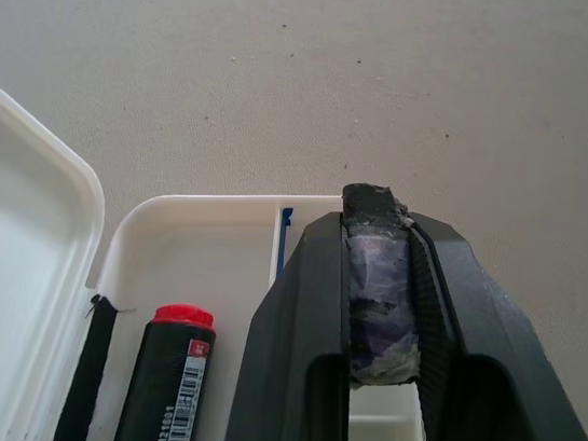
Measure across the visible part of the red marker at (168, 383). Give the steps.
Actual span: about 2.2 cm
Endpoints: (132, 375), (200, 391)
Span in the image = sqrt((200 - 132)^2 + (391 - 375)^2) = 70 px
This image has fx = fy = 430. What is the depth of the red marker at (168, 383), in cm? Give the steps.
Distance from the camera = focal length * actual span / span in the image = 430 * 2.2 / 70 = 13.5 cm
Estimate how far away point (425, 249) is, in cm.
7.6
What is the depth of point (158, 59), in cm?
22.7
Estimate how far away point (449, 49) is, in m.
0.232
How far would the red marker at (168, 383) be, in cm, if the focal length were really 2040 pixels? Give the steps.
Distance from the camera = focal length * actual span / span in the image = 2040 * 2.2 / 70 = 64.1 cm
